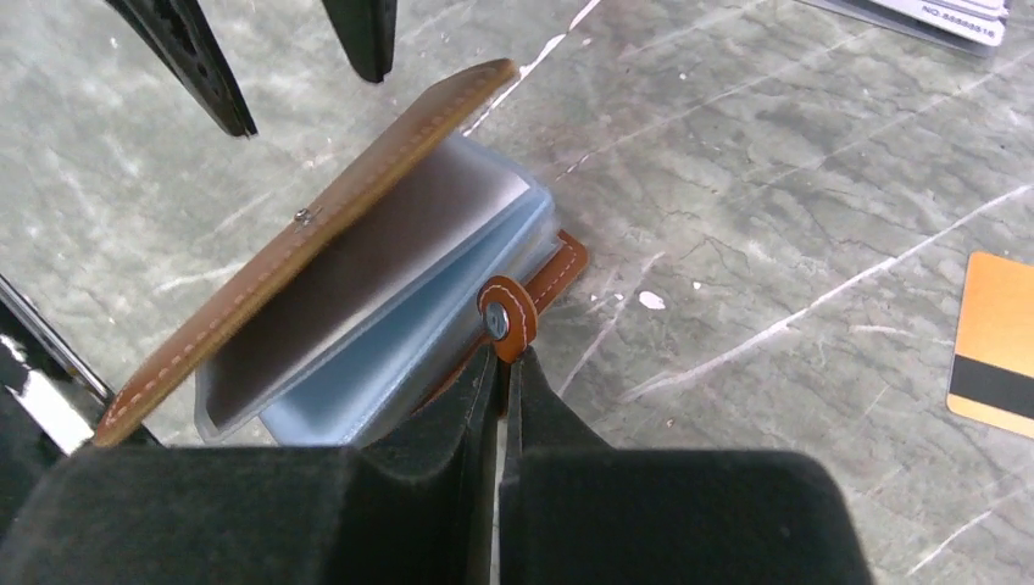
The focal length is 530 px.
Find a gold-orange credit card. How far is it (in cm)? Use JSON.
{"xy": [993, 368], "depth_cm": 16.2}
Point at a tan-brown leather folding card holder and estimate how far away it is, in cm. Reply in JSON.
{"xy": [339, 329], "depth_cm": 12.0}
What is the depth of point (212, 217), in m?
0.18
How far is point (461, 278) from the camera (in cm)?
13.4
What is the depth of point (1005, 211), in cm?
17.3
